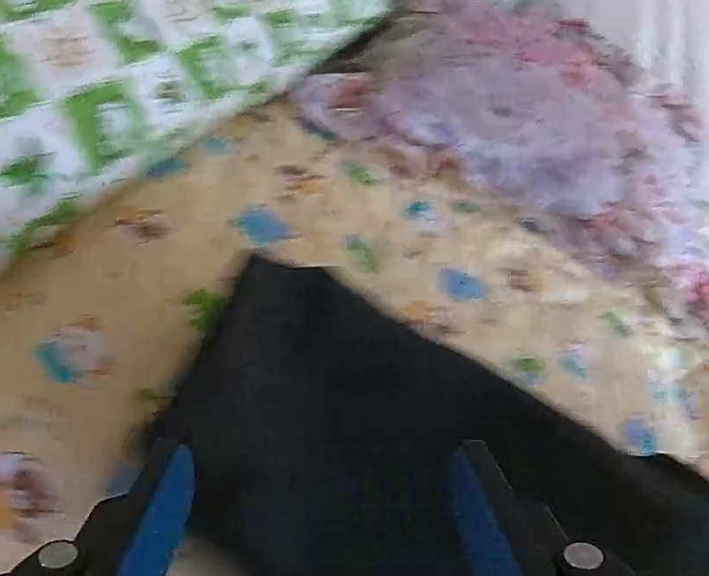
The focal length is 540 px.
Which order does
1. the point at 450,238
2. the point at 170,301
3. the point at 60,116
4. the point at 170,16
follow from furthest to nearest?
the point at 450,238 > the point at 170,16 > the point at 170,301 > the point at 60,116

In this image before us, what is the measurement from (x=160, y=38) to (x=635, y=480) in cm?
31.6

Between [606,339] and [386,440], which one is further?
[606,339]

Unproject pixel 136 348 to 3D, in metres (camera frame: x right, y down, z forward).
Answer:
(-0.087, 0.024, 0.204)

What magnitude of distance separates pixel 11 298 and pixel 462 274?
0.256 meters

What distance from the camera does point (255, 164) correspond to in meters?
0.330

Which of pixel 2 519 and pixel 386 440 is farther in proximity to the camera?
pixel 386 440

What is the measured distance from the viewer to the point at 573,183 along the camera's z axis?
425 millimetres

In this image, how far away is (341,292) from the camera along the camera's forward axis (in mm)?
224

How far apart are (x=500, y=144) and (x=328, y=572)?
358 mm

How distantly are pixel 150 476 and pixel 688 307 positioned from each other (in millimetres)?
516

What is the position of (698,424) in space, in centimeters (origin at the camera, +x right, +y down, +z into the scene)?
(27.6, 10.4, 35.7)

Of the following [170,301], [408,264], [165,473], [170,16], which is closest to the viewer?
[165,473]

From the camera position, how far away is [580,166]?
426 millimetres

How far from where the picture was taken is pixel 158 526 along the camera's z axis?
0.278 ft

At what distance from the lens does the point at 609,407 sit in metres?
0.308

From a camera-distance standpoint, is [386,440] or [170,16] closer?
[386,440]

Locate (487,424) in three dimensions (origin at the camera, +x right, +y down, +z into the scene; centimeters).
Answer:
(5.4, 5.5, 20.9)

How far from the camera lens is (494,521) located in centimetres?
8.5

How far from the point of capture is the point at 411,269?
0.318m

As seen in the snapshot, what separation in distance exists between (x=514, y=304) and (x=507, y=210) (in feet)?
0.317

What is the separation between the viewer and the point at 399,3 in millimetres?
477

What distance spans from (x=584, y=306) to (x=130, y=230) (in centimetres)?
30.3
